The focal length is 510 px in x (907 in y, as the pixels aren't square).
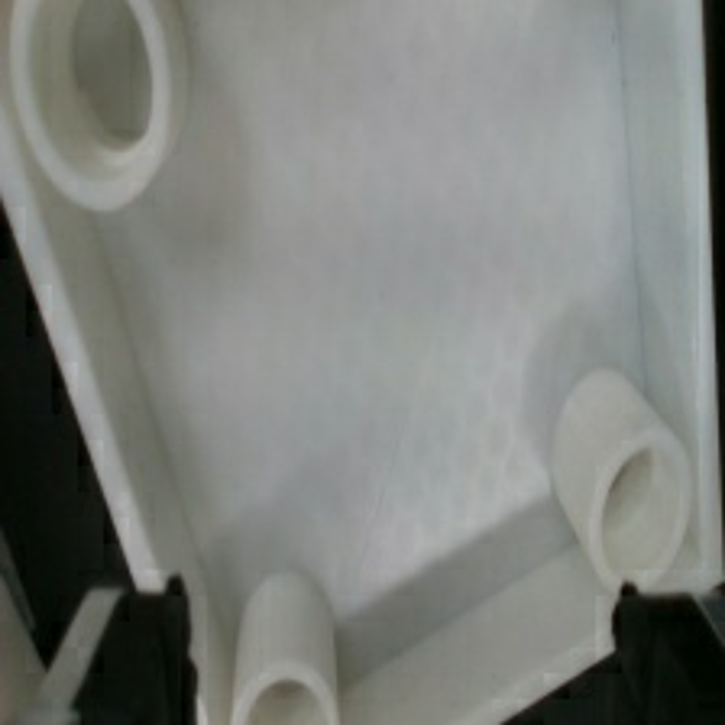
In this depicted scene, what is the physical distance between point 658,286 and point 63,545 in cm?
19.3

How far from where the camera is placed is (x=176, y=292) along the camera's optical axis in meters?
0.151

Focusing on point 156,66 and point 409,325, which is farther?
point 409,325

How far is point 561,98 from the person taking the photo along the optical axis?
154 millimetres

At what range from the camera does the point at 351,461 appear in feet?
0.557

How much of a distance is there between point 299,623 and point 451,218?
86 mm

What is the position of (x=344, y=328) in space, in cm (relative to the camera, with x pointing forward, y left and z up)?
(16.0, 0.7, 0.5)

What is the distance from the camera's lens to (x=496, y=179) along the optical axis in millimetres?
157

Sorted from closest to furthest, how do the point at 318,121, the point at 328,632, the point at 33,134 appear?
1. the point at 33,134
2. the point at 318,121
3. the point at 328,632

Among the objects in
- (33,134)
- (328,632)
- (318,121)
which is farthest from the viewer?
(328,632)

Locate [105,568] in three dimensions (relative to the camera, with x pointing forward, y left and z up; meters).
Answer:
(0.166, 0.085, -0.038)

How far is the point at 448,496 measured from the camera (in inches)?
6.99

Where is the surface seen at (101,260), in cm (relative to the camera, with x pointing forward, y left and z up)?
(14.5, 7.5, 1.5)

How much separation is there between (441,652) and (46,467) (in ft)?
0.436

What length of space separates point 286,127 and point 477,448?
0.284 feet

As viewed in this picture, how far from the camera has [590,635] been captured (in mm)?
163

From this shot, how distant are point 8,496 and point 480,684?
152mm

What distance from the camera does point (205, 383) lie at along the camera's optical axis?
0.158 meters

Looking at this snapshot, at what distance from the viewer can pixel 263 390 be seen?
16.1 centimetres

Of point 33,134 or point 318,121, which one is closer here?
point 33,134

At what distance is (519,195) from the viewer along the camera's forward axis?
0.159 metres

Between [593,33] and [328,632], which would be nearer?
[593,33]

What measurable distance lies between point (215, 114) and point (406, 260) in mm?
60
